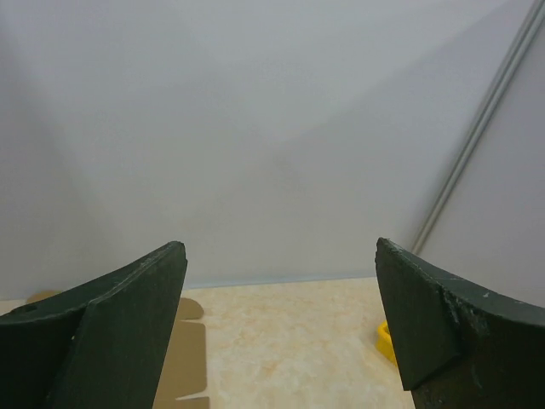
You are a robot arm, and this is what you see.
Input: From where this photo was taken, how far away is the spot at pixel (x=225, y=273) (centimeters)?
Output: 87.8 cm.
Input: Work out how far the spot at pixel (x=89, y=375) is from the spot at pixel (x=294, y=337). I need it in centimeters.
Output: 76.4 cm.
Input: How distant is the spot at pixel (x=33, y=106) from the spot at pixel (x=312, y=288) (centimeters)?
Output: 77.1 cm.
